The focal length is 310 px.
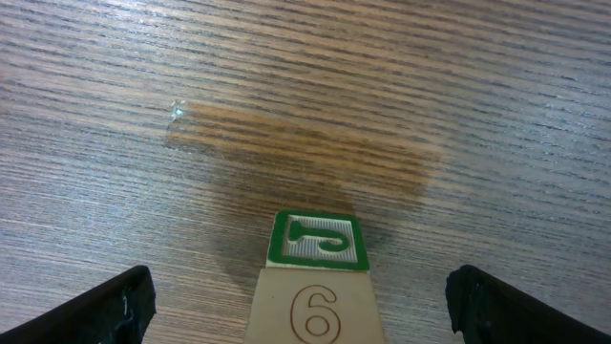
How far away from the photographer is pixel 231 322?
0.138 m

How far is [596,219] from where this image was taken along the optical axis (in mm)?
110

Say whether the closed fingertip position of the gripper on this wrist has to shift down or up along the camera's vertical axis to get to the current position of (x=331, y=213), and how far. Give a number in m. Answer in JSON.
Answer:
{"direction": "up", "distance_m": 0.019}

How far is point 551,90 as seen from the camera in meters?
0.093

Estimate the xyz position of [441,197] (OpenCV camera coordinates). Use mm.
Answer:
(48, 9, 109)

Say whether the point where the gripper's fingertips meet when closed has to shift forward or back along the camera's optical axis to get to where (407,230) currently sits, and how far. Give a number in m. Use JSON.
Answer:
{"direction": "forward", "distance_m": 0.020}

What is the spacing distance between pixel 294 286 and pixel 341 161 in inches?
1.77

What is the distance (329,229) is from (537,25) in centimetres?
8.5

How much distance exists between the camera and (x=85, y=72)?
98mm

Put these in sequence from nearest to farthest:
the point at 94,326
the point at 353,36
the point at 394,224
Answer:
1. the point at 94,326
2. the point at 353,36
3. the point at 394,224

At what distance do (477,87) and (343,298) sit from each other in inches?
2.91

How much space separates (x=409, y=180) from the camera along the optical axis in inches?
4.22

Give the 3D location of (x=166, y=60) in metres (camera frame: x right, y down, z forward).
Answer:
(-0.043, -0.035, 0.095)

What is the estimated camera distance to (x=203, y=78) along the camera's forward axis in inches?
3.82

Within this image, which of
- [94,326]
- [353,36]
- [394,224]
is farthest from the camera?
[394,224]

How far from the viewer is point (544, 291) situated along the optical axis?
12.4cm

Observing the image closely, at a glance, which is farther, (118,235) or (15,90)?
(118,235)

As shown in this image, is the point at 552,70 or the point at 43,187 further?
the point at 43,187

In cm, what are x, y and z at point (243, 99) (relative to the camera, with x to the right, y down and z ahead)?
(-2.0, -2.3, 9.9)

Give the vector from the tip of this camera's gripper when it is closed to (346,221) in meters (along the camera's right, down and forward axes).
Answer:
(0.015, -0.017, 0.015)

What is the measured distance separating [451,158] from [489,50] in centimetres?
3.4

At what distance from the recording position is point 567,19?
0.282ft

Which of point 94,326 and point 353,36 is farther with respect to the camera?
point 353,36

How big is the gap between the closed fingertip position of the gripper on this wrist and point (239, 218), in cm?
3.6

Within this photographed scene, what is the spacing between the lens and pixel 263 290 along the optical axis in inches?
3.01

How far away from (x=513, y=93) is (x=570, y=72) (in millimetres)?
16

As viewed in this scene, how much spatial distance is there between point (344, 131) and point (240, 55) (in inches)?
1.57
